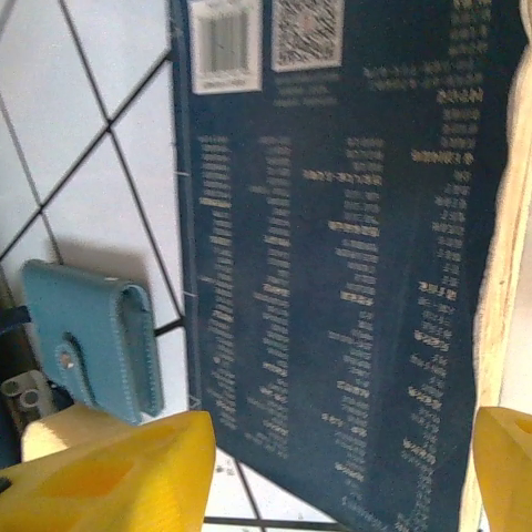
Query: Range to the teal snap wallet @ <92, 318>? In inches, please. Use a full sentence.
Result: Measured from the camera, the teal snap wallet @ <92, 318> is 8.5in away.
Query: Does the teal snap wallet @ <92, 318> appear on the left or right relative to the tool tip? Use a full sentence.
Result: Horizontally, the teal snap wallet @ <92, 318> is offset from the gripper to the left.
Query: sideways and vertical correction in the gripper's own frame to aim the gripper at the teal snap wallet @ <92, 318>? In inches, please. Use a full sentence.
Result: The alignment correction needed for the teal snap wallet @ <92, 318> in the end effector's frame is 4.8in left and 1.8in down.
